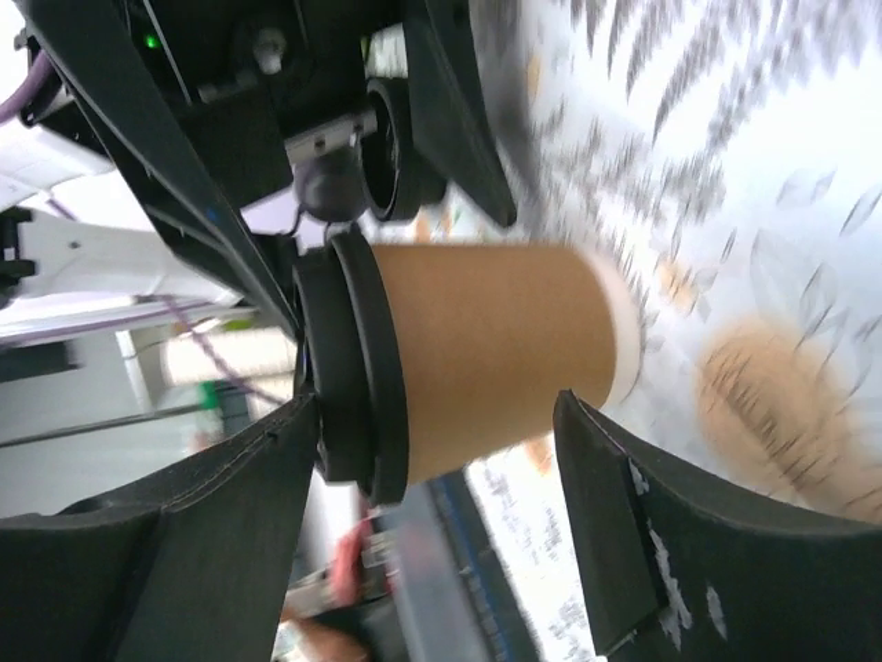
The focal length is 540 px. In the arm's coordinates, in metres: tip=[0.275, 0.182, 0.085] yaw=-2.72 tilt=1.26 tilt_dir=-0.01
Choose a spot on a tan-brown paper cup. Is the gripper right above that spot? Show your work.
Tan-brown paper cup: pixel (503, 327)
Where the gripper would land: (436, 406)
Gap right in the image ≈ -0.010 m, ignoring height (the point only appears right of the landing spot because of the viewpoint)
Gap up in the image ≈ 0.015 m
Image right, in the arm's axes = (cos(yaw), sin(yaw)) = (cos(-2.72), sin(-2.72)) = (-0.912, -0.409)
Image up, in the arm's axes = (-sin(yaw), cos(yaw)) = (0.409, -0.912)
Move = gap right × image right + gap up × image up = -0.010 × (-0.912, -0.409) + 0.015 × (0.409, -0.912) = (0.015, -0.010) m
Goal = tip + move = (0.275, 0.182) + (0.015, -0.010) = (0.290, 0.172) m
Distance to move = √(0.015² + (-0.010)²) = 0.018 m
Lined up (within 0.02 m)? 0.018 < 0.02, so yes
